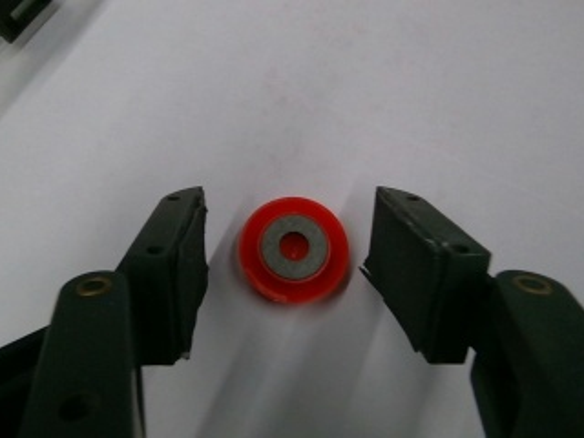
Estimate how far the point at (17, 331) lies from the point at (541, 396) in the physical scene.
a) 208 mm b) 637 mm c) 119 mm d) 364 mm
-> c
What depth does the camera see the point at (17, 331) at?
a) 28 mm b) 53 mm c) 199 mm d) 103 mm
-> d
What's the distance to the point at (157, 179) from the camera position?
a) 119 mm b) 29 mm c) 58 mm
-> a
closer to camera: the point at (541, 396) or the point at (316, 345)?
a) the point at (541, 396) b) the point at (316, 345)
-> a
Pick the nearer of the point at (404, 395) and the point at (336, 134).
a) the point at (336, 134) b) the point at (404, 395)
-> b
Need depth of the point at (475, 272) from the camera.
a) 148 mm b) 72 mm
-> b
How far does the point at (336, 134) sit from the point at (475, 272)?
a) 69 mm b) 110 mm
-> a
